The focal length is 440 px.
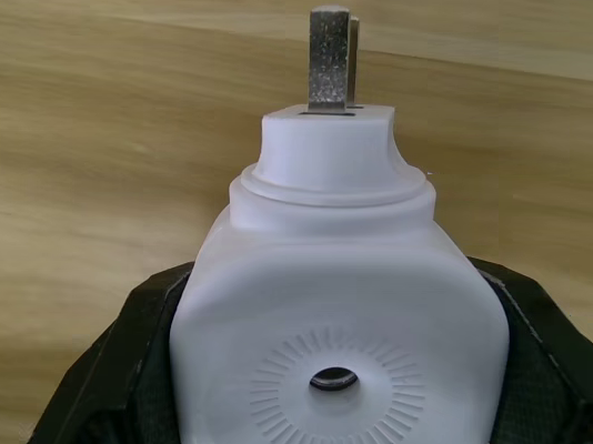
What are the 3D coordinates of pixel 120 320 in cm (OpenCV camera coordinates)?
(-2.8, 1.6, 6.8)

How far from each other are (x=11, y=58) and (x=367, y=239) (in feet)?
0.31

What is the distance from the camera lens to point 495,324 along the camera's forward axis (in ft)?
0.23

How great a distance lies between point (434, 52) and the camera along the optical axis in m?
0.10

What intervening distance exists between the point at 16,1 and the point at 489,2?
109 mm

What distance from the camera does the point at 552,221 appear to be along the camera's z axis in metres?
0.11

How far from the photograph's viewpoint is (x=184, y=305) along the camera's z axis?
0.07 meters

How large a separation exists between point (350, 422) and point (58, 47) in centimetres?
10.4

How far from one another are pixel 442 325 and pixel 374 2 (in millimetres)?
73

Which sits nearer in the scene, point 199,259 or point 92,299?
point 199,259

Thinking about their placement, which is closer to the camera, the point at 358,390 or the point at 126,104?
the point at 358,390

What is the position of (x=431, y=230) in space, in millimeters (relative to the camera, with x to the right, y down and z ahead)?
(23, 1, 74)

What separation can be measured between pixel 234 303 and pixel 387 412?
1.30 inches

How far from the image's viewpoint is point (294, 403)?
0.241 ft

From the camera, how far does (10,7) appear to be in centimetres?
9.7

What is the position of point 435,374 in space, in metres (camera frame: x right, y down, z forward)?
(0.023, 0.025, 0.071)

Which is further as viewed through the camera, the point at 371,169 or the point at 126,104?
the point at 126,104

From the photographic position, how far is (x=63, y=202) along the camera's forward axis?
110 mm

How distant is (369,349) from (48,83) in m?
0.10

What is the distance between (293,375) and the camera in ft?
0.23

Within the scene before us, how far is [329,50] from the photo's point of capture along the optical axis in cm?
7.3
